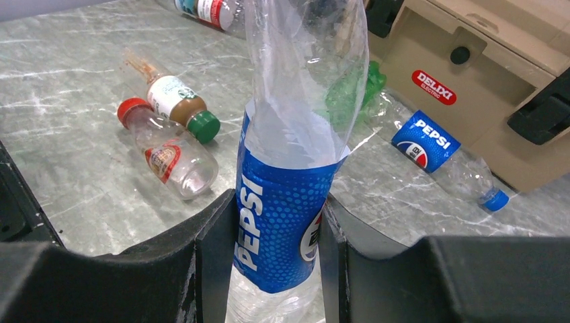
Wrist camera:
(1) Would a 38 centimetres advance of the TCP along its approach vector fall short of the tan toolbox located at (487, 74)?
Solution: No.
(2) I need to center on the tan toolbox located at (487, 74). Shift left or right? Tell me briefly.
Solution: Looks like right.
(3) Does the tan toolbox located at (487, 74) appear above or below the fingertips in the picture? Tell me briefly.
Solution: In the picture, the tan toolbox located at (487, 74) is above the fingertips.
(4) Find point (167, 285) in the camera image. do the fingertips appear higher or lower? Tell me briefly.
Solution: In the camera image, the fingertips appear higher than point (167, 285).
